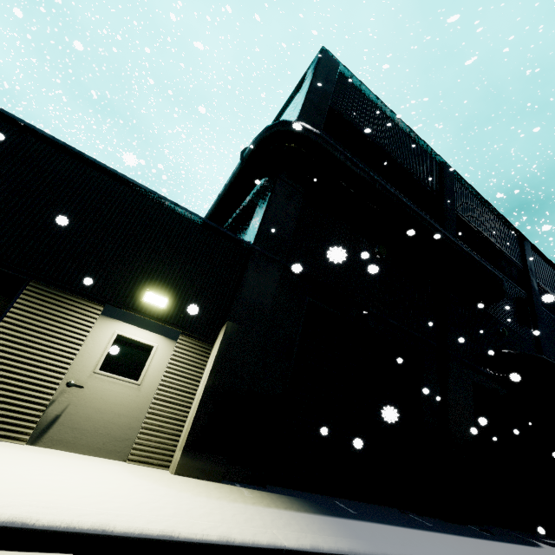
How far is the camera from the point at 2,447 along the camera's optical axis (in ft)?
12.7

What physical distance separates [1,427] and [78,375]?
1085 millimetres

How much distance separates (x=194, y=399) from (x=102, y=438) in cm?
159

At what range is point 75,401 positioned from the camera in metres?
4.69

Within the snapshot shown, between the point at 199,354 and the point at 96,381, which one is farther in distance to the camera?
the point at 199,354

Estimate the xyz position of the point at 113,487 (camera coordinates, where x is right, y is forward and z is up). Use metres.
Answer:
(-2.13, 3.60, -2.73)

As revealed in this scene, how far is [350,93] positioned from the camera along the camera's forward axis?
11.9m

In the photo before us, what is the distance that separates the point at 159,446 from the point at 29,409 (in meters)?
2.13

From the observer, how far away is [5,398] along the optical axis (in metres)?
4.25

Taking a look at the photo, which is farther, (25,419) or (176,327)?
(176,327)

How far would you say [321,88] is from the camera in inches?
413

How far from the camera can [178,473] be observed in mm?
4918

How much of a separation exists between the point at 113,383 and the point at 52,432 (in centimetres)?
102

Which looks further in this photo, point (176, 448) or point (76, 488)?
point (176, 448)

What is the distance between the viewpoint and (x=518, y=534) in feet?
30.0

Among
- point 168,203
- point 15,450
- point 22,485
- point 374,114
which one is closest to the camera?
point 22,485

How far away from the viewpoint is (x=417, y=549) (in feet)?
14.8

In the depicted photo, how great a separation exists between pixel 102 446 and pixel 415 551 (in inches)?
211

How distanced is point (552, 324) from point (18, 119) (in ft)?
79.8

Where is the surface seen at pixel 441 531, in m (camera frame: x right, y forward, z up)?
(3.86, 6.51, -5.95)

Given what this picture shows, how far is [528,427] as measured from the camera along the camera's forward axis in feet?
40.3

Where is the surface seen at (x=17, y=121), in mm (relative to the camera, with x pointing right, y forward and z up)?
(-4819, 5148, 2888)

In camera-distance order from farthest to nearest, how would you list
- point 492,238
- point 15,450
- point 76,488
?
point 492,238 > point 15,450 > point 76,488
